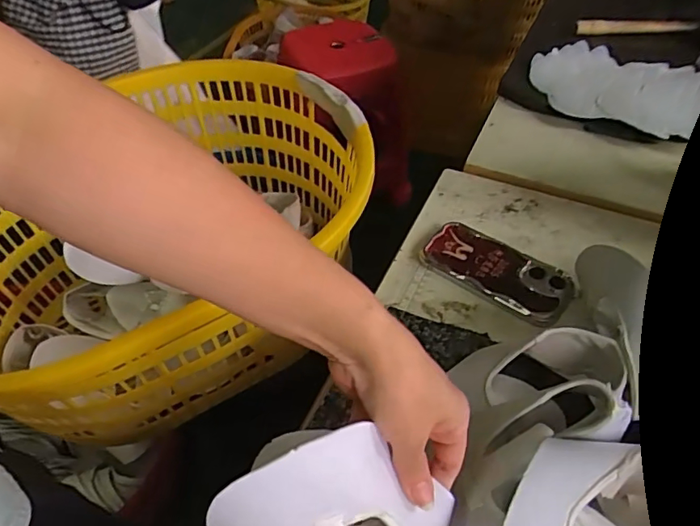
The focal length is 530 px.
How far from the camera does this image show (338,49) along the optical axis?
146.8cm

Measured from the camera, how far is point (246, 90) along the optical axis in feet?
2.73

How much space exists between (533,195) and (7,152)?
1.976 ft

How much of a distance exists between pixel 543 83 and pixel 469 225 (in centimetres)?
32.8

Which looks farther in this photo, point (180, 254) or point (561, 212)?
point (561, 212)

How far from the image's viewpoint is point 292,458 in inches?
10.75

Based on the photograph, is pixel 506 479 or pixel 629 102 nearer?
pixel 506 479

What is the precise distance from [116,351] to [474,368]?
0.33 m

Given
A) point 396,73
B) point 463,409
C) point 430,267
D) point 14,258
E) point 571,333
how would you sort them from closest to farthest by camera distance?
point 463,409
point 571,333
point 430,267
point 14,258
point 396,73

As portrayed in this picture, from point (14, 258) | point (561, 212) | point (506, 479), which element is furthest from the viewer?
point (14, 258)

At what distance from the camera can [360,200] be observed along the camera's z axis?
0.62 m

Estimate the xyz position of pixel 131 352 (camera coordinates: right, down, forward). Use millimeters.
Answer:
(-209, 86, 511)

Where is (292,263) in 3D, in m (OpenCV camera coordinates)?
(-0.031, 0.000, 0.285)

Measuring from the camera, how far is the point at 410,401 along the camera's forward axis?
297 mm

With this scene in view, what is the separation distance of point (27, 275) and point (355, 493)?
2.490 feet

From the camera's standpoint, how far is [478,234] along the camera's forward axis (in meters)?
0.64

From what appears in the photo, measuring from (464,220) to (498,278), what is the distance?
0.349ft

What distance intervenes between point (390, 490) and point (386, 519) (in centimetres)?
1.9

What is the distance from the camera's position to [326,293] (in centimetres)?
29.3

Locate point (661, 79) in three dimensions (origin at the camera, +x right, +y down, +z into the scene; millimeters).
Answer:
(473, -279, 796)

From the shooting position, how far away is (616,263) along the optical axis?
19.73 inches

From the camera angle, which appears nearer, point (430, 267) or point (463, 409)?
point (463, 409)

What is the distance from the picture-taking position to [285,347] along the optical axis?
0.77 m
